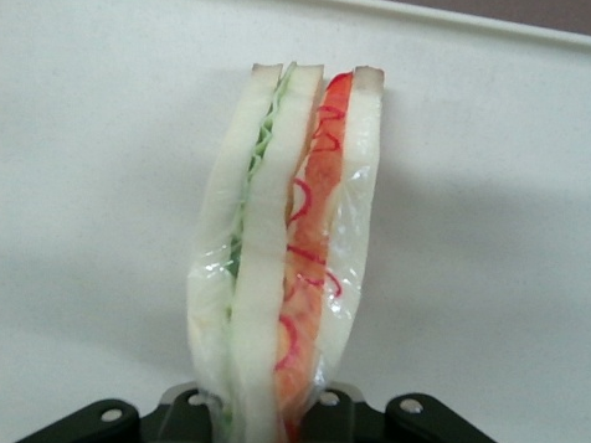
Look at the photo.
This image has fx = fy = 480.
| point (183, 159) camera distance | 212 millimeters |
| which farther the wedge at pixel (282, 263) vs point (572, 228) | Point (572, 228) |
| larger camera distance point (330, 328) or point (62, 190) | Point (62, 190) |
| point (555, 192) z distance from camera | 205 millimeters |
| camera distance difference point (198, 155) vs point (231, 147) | 72 millimeters |
